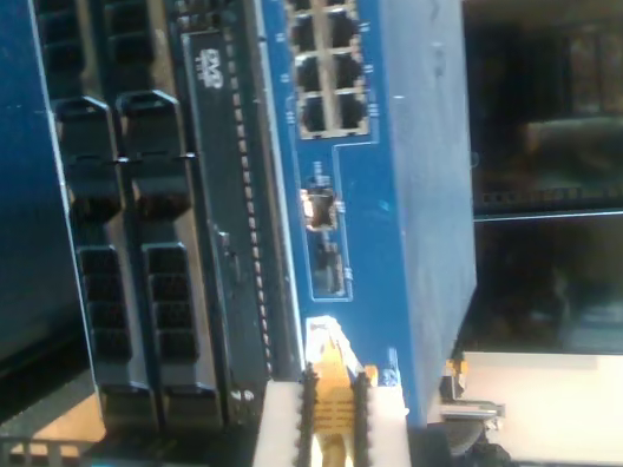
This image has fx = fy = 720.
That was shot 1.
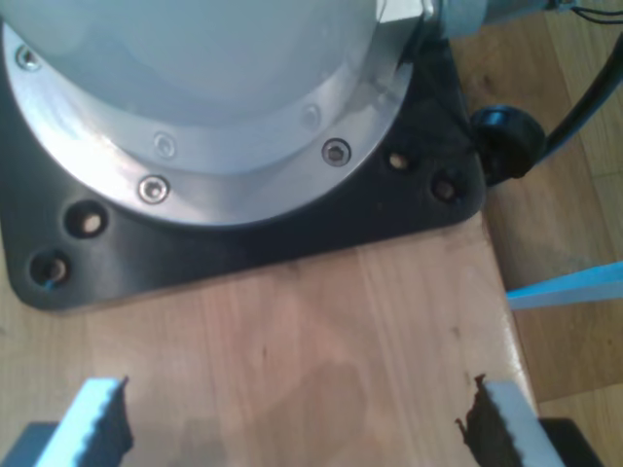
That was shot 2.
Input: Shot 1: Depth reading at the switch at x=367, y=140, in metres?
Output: 0.26
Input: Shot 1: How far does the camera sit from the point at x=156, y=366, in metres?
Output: 0.29
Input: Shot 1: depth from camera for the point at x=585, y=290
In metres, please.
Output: 2.95
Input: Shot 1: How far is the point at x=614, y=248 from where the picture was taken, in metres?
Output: 2.89
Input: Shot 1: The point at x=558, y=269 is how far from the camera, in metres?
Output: 2.98
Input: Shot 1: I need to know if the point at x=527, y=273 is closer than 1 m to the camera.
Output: no
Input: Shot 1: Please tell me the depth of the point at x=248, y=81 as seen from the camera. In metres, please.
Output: 0.26
